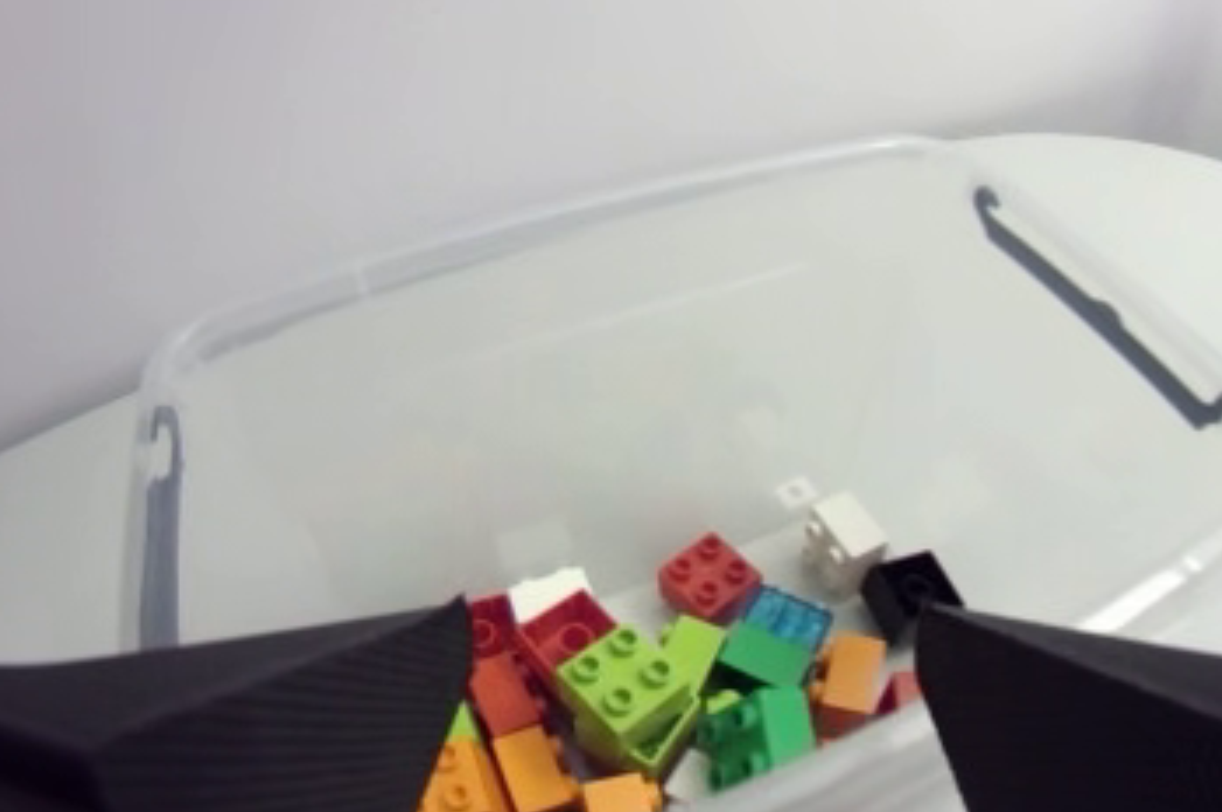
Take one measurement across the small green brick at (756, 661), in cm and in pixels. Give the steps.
Actual span: about 3.3 cm
Edges: (721, 649), (804, 677)
Span in pixels = sqrt((804 - 721)^2 + (677 - 649)^2) = 88 px
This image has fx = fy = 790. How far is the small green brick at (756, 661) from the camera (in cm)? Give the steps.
Distance from the camera = focal length * actual span / span in pixels = 790 * 3.3 / 88 = 29.6 cm
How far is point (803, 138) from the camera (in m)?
0.61
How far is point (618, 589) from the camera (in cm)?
33.8
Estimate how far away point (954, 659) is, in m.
0.09
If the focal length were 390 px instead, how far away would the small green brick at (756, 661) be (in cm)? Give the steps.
Distance from the camera = focal length * actual span / span in pixels = 390 * 3.3 / 88 = 14.6 cm
